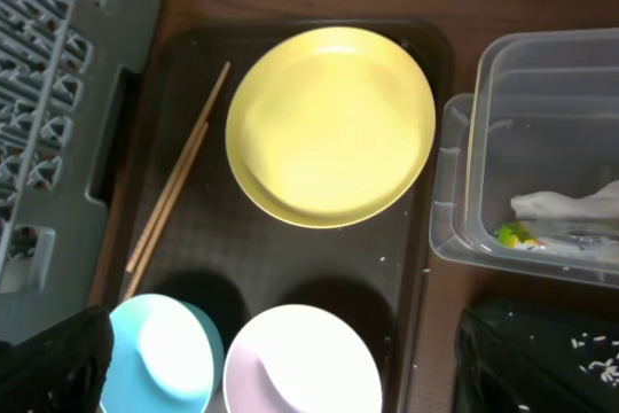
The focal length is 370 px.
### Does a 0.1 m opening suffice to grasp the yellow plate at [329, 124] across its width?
No

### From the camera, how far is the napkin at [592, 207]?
It's about 25.4 cm away.

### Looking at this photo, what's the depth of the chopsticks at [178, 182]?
Its depth is about 38.1 cm.

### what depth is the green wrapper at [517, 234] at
It's 24.9 cm away.

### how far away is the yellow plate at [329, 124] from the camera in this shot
About 34.6 cm.

